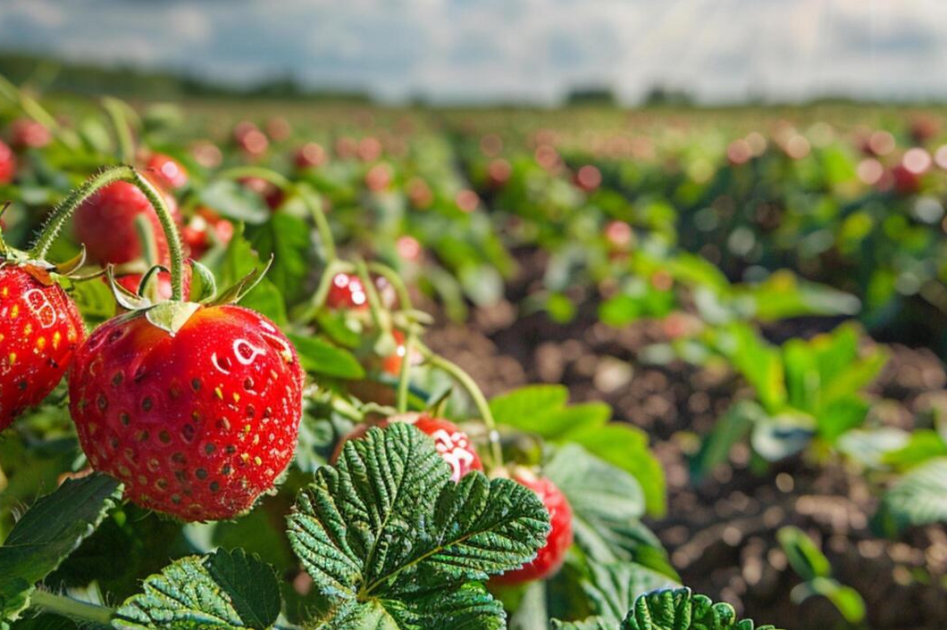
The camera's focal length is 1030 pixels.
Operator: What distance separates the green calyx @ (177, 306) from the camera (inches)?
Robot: The camera is 5.9in from the green calyx @ (177, 306).
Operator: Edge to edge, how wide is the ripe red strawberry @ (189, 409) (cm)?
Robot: About 3.3cm across.
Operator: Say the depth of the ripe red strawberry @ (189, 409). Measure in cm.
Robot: Looks like 14.8cm.
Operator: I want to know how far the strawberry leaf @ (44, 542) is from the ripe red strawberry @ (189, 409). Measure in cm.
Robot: I get 2.7cm.
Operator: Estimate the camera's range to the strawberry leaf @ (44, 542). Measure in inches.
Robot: 5.7in or so.
